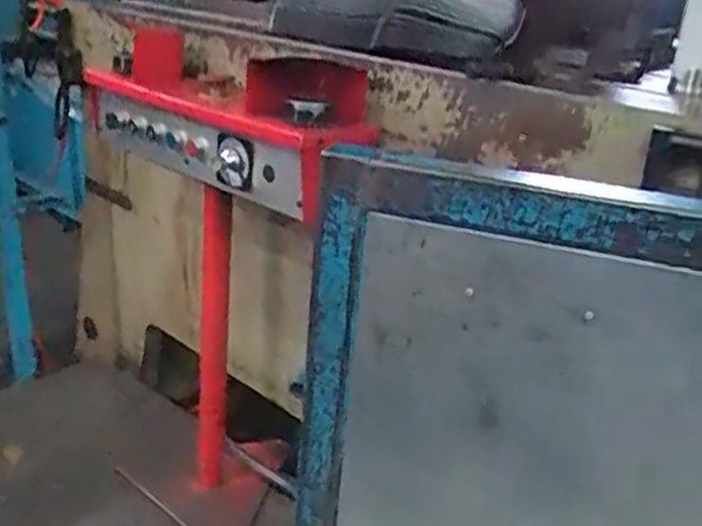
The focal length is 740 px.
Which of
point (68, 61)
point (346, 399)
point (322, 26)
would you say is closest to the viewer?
point (346, 399)

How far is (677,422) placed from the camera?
542 millimetres

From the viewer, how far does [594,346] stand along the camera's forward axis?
541 mm

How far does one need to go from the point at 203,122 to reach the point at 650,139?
2.039 feet

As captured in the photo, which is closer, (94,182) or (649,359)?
(649,359)

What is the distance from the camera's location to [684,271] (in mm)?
505

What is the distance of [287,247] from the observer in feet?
4.307

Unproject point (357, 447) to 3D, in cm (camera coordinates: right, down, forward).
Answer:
(0.5, 16.4, 65.6)

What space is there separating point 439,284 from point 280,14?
863 millimetres

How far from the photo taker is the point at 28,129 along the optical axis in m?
1.732

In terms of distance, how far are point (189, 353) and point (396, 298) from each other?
1147mm

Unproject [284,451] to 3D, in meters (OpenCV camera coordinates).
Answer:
(-0.137, 0.388, 1.526)

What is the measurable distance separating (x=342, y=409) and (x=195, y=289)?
93.9 centimetres

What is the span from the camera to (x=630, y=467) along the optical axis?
0.573m

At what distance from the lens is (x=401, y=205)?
1.767 feet

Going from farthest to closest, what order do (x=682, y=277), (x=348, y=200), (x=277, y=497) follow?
(x=277, y=497)
(x=348, y=200)
(x=682, y=277)

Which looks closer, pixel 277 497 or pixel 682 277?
pixel 682 277

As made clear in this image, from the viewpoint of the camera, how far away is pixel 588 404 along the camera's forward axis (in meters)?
0.561

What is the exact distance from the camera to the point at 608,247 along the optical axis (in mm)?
510

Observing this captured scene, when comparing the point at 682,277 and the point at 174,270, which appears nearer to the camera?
the point at 682,277

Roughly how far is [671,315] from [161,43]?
100.5 cm

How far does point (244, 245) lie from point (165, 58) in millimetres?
375

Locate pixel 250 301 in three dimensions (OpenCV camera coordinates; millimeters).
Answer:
(-197, 75, 1447)
